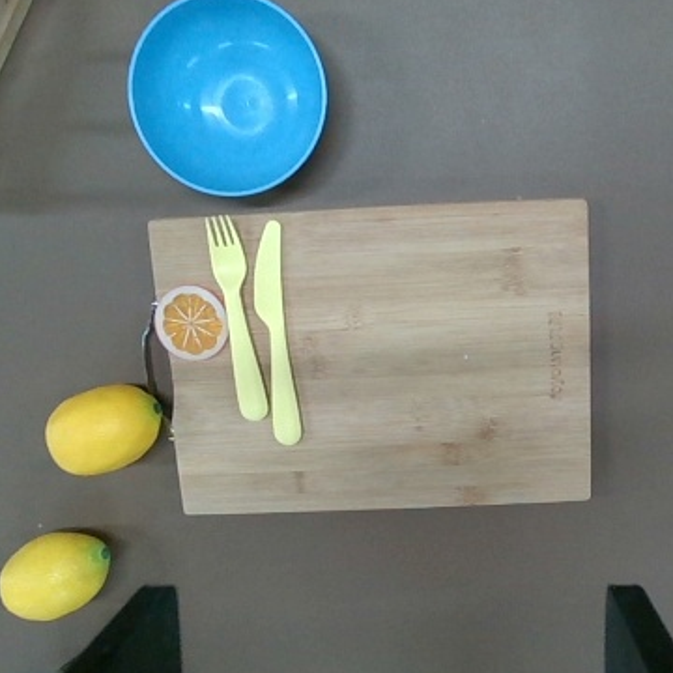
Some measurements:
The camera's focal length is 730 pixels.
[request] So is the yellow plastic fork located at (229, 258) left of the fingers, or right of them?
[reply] left
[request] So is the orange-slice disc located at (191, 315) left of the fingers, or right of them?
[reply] left
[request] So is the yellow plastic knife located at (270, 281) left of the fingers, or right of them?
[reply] left
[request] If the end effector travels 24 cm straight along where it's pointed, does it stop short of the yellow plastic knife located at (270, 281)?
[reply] Yes.
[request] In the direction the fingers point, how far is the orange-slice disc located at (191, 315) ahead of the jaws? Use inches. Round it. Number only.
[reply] 15
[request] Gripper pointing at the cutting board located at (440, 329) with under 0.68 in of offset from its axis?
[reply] No.
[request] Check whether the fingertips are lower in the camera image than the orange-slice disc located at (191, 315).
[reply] Yes.
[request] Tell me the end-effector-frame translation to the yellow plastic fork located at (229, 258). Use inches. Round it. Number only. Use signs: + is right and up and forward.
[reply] -6, 3, 15
